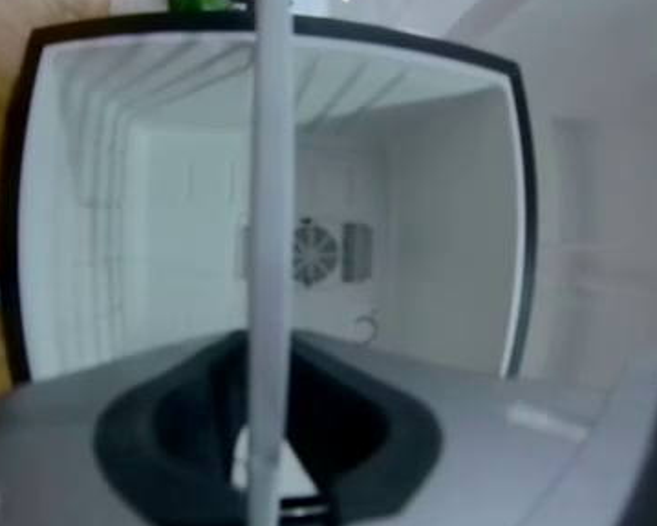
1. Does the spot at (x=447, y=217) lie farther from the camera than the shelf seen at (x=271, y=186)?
yes
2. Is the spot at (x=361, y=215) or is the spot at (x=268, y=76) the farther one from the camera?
the spot at (x=361, y=215)
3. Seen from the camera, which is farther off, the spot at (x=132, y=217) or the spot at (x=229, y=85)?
the spot at (x=132, y=217)
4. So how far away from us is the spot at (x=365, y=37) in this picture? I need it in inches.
6.5 in
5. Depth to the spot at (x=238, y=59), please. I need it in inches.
6.4 in
